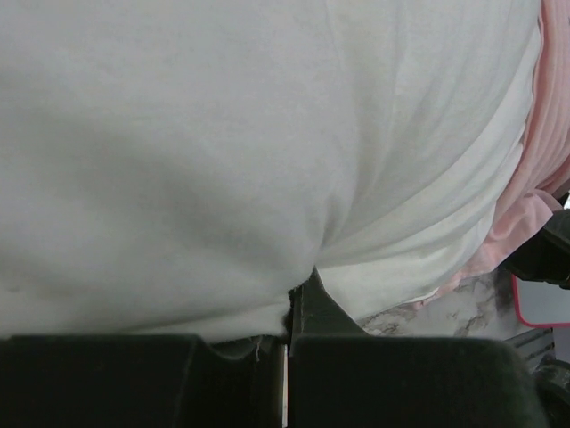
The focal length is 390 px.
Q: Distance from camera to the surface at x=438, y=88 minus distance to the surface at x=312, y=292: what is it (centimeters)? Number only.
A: 2.1
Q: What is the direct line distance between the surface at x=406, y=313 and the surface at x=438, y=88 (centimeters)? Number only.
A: 37.7
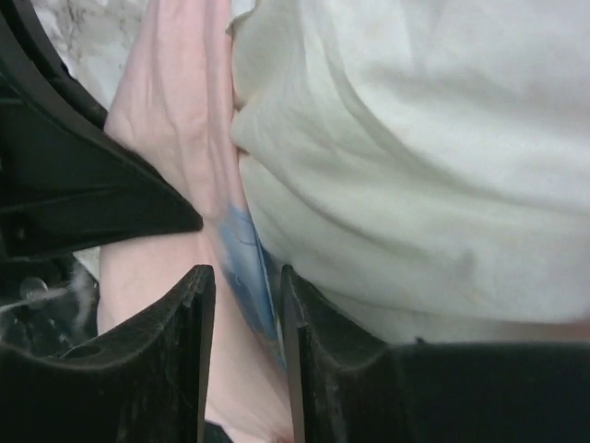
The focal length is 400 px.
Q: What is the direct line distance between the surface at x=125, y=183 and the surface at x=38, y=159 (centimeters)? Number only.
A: 3.2
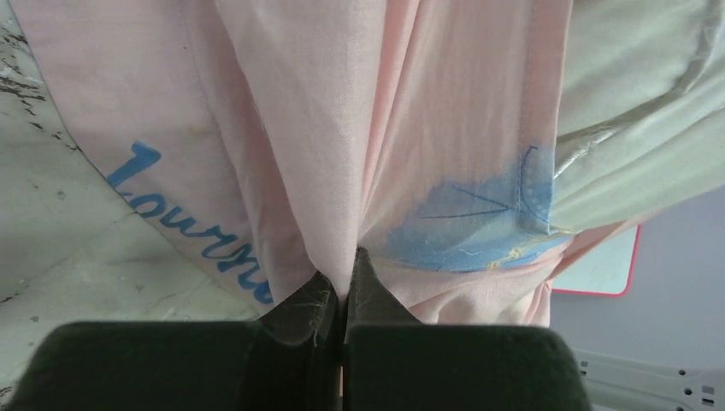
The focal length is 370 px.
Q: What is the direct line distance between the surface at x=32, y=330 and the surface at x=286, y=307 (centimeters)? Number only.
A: 11.0
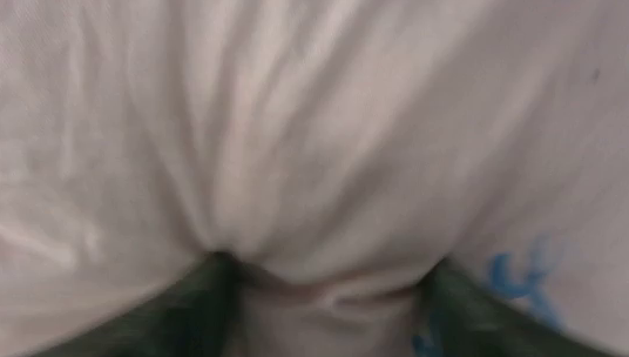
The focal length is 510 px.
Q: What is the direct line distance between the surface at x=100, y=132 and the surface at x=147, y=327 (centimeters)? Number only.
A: 6.5
